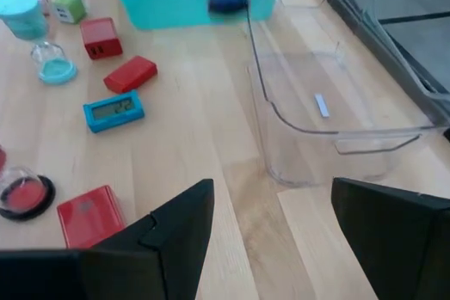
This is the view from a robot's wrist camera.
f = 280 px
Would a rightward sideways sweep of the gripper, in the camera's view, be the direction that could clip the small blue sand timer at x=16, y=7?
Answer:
no
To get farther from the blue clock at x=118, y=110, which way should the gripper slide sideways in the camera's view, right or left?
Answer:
right
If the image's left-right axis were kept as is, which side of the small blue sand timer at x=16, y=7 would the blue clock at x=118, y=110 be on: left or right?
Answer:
right
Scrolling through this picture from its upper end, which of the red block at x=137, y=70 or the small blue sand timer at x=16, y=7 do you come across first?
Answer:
the small blue sand timer
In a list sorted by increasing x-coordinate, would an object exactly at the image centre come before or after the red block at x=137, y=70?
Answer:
after
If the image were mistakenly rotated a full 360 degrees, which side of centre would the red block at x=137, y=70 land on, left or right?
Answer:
left
